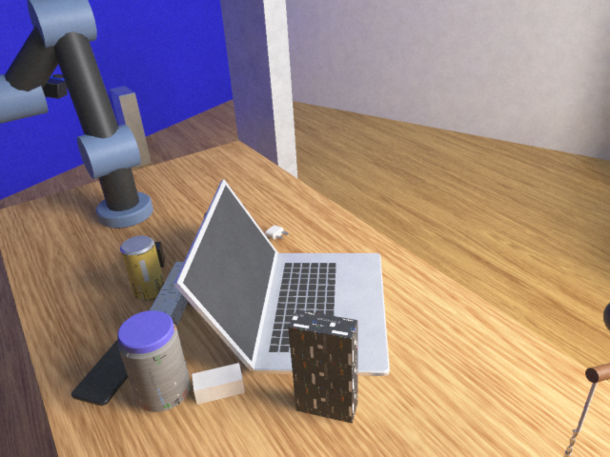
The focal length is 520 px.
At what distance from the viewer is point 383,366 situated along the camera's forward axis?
872 mm

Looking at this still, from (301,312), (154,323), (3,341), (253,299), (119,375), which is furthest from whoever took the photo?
(3,341)

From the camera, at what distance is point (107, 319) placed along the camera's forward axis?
40.47 inches

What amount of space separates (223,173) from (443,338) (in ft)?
2.85

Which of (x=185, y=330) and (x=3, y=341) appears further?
(x=3, y=341)

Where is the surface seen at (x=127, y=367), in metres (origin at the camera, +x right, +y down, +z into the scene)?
(-0.267, 0.209, 0.785)

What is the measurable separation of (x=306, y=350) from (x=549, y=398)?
0.40 meters

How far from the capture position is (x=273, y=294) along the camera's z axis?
3.432ft

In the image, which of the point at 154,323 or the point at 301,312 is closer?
the point at 301,312

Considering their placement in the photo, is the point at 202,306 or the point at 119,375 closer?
the point at 202,306

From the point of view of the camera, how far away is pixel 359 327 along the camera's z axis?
0.95m

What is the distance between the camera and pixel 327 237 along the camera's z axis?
123.3 cm

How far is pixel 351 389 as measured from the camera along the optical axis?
754 mm

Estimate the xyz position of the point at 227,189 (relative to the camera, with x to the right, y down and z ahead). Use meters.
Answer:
(-0.159, -0.079, 1.072)

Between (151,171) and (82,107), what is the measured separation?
400 mm

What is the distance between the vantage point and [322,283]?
1067mm

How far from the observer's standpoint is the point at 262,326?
0.97 m

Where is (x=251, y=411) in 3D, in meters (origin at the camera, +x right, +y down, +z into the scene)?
(-0.085, 0.289, 0.823)

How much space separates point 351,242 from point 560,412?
0.56 metres

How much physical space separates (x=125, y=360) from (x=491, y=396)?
0.57m

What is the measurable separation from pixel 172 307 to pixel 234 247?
0.536ft

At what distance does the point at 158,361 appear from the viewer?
773 millimetres

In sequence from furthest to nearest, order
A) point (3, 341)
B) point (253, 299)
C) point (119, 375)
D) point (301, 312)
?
point (3, 341)
point (253, 299)
point (119, 375)
point (301, 312)
